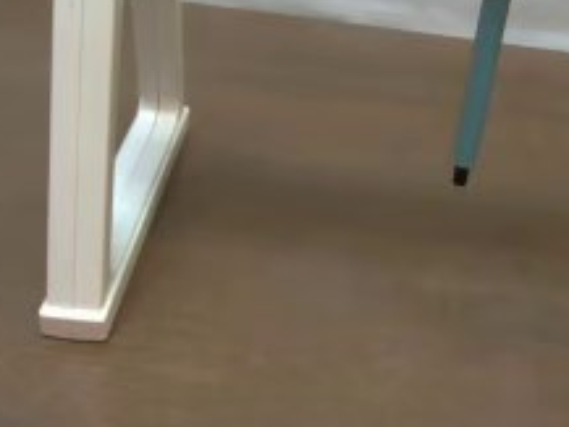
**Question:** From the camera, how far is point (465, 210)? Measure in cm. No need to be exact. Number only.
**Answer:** 43

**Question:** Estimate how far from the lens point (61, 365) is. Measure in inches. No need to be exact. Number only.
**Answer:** 13

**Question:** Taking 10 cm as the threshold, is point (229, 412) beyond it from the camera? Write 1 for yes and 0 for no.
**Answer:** 1

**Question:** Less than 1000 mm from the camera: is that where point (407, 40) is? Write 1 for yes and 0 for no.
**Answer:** 1

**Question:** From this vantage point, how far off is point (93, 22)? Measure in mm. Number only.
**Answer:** 286

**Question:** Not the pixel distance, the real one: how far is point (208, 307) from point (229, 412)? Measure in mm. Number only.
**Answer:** 56

